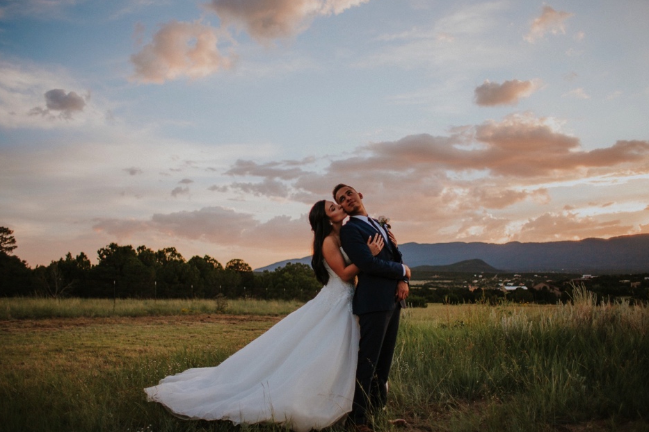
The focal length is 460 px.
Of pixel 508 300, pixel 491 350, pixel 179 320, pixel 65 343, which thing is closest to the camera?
pixel 491 350

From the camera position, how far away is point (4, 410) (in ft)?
16.2

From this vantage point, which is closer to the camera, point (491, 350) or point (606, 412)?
point (606, 412)

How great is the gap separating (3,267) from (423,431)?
3291cm

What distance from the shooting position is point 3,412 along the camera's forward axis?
4.84 metres

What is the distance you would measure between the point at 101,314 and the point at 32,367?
38.6 feet

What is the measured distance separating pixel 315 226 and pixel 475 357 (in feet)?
11.5

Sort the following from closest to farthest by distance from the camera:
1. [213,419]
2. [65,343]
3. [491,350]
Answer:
[213,419] → [491,350] → [65,343]

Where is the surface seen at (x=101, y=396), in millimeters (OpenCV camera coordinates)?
(-2574, 2091, 5387)

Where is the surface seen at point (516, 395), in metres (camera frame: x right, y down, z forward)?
(2.10, 1.97, 5.05)

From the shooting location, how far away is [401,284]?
14.2 ft

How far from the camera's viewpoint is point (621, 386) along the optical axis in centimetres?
501

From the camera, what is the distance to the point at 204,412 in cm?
438

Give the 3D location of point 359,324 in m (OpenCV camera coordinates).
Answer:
(0.33, 1.04, 4.44)

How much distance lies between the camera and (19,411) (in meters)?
5.07

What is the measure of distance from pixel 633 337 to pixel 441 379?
2967mm

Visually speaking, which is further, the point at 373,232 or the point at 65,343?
the point at 65,343

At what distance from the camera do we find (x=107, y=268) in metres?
34.3

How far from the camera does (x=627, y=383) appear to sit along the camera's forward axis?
16.3ft

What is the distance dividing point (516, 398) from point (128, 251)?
35.3m

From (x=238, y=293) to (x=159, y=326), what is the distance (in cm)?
1639

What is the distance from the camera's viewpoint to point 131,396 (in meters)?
5.35

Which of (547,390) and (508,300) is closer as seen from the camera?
(547,390)
